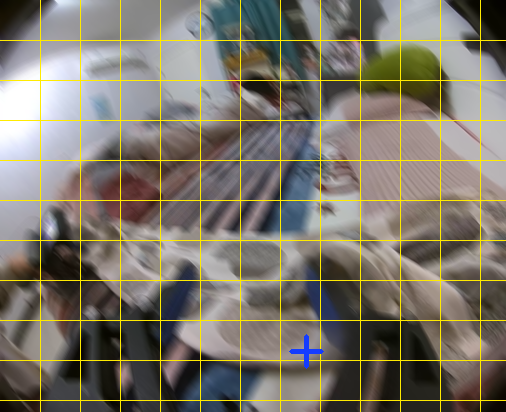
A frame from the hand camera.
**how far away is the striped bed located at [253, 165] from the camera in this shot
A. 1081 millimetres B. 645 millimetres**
B.

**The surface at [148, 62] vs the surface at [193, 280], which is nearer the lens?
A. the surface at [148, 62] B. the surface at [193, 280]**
B.

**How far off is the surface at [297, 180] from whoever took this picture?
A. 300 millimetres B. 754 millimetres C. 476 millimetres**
C.

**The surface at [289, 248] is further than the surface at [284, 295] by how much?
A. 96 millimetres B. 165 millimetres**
A.

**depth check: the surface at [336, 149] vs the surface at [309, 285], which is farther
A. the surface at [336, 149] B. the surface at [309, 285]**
A.

